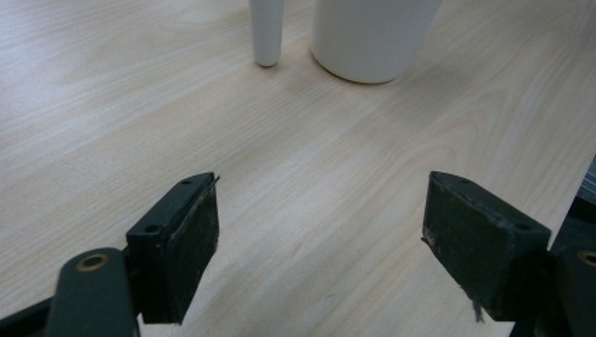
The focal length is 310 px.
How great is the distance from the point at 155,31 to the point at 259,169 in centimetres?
13.7

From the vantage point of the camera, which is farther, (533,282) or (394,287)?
(394,287)

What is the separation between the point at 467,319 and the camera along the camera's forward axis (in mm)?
121

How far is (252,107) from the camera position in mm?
177

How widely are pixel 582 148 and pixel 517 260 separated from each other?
0.590ft

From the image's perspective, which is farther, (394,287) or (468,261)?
(394,287)

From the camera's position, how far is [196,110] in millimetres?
171

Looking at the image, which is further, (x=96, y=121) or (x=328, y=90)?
(x=328, y=90)

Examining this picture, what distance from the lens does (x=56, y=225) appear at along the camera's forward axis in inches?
4.97

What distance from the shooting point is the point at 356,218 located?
0.142 metres

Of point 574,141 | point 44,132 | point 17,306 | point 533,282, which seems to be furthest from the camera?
point 574,141

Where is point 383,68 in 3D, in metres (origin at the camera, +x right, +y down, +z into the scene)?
(0.051, -0.060, 0.182)

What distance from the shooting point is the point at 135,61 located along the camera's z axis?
0.190 m

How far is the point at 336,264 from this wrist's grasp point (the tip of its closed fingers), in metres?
0.037

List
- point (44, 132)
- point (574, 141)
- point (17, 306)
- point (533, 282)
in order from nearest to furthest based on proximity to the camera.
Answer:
1. point (533, 282)
2. point (17, 306)
3. point (44, 132)
4. point (574, 141)

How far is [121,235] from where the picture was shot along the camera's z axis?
0.127 meters

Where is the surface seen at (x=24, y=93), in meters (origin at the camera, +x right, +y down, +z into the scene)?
(-0.150, -0.041, 0.166)

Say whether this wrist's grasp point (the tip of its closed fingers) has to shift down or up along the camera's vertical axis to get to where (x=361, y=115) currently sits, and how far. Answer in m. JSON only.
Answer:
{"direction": "up", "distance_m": 0.039}

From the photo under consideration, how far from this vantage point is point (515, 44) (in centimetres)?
25.0

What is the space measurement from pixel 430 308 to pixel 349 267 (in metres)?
0.036

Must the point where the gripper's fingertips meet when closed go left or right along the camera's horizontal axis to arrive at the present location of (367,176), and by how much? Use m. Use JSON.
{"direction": "right", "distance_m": 0.026}

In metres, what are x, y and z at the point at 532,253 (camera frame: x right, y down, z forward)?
(0.050, 0.018, 0.064)

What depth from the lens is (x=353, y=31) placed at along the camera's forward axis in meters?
0.170

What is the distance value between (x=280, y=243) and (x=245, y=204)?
25 mm

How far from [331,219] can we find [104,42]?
0.186 m

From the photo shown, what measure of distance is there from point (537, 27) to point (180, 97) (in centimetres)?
31.1

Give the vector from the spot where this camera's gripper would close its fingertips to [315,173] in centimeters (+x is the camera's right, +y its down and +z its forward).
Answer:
(-0.1, -0.5, 4.1)
